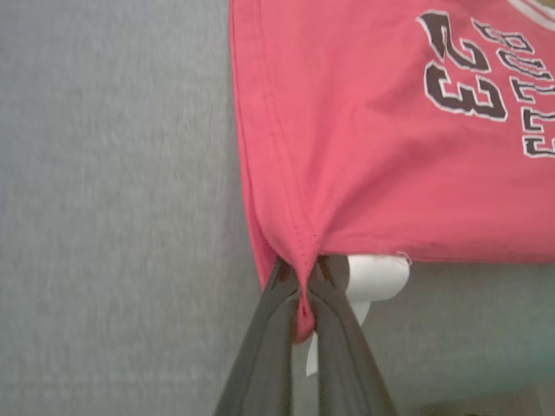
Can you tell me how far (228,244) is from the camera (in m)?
0.14

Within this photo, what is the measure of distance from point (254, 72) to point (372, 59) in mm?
78

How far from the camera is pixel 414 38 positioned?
19.1 cm

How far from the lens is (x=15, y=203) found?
0.12m

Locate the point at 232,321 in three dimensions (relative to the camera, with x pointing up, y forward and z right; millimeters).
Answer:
(-52, 128, -21)

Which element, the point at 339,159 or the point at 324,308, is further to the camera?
the point at 339,159

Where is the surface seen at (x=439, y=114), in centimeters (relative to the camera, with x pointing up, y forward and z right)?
(6.1, 17.5, 10.4)

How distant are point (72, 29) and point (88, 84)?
3.8 centimetres

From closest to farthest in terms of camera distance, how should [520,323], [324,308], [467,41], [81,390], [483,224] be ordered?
[324,308] < [81,390] < [483,224] < [520,323] < [467,41]

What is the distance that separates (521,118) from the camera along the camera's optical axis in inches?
7.85

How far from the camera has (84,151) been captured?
13.5cm

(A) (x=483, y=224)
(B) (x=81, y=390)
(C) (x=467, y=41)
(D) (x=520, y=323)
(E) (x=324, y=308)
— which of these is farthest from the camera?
(C) (x=467, y=41)

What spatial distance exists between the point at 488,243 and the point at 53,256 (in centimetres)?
20.4

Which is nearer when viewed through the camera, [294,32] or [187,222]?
[187,222]

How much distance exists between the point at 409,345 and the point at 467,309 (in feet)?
0.15

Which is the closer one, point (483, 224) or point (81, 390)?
point (81, 390)

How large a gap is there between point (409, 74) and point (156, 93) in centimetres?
15.0

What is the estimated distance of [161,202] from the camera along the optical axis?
0.444 feet

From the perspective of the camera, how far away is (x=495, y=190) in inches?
6.19

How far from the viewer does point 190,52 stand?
165 mm

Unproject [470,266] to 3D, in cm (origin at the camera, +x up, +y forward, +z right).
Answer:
(-3.6, 16.3, 12.0)

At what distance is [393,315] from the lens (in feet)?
0.48

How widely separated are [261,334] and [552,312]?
21.9cm
